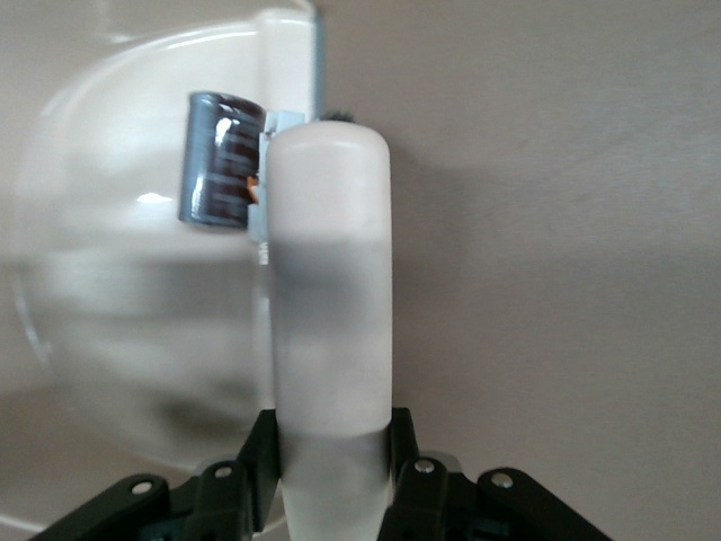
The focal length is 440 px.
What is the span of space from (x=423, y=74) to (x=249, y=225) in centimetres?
9.7

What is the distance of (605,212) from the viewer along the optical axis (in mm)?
177

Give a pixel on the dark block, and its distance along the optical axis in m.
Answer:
[220,159], 0.176 m

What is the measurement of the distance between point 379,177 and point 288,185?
0.091 ft

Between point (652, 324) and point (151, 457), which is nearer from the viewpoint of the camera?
point (652, 324)

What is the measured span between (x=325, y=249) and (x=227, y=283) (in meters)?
0.086

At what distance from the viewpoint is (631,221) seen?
176 mm

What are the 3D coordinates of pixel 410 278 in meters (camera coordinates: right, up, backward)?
(0.021, -0.003, -0.192)

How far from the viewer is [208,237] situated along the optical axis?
198 millimetres

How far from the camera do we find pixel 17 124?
0.662 feet

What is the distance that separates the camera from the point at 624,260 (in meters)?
0.178

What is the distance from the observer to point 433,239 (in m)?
0.189

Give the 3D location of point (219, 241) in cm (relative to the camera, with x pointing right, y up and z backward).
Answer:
(-6.5, 1.4, -19.7)

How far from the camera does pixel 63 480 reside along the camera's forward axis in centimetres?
22.3

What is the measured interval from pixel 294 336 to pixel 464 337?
87mm

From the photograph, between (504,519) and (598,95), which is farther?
(598,95)

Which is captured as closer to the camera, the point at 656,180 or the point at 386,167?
the point at 386,167

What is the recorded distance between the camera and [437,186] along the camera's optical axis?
18.6 cm
